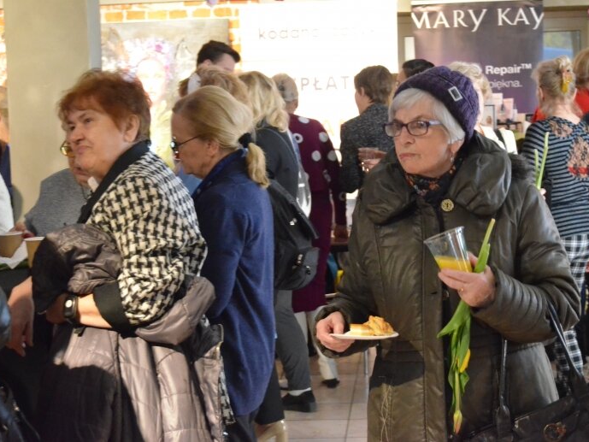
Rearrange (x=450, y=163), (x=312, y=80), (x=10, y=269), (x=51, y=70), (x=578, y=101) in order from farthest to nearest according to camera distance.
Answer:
(x=312, y=80) > (x=578, y=101) > (x=51, y=70) > (x=10, y=269) > (x=450, y=163)

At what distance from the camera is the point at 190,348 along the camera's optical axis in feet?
9.47

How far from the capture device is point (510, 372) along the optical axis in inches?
98.8

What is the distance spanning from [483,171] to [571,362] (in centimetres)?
52

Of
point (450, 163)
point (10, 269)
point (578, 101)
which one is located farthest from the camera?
point (578, 101)

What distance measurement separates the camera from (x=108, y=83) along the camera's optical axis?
302 centimetres

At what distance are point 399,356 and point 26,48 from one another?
332 cm

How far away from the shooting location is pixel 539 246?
8.27ft

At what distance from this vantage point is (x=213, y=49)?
6.08 metres

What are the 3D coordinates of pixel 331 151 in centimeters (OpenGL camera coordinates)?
(25, 47, -676)

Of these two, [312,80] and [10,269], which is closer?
[10,269]

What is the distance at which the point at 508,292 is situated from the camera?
7.74 ft

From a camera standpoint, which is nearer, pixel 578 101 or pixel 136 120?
pixel 136 120

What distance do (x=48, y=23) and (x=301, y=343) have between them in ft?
6.95

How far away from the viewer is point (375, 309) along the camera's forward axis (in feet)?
9.05

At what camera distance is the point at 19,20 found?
519 cm

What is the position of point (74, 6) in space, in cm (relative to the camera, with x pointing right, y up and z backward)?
(-114, 111, -520)

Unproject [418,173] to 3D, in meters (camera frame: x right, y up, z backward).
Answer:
(0.32, 0.12, -2.62)

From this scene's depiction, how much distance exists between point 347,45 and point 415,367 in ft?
19.4

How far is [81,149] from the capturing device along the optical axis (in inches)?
116

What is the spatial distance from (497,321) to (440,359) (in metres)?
0.21

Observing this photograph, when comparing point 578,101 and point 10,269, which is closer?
point 10,269

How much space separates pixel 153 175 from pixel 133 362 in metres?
0.52
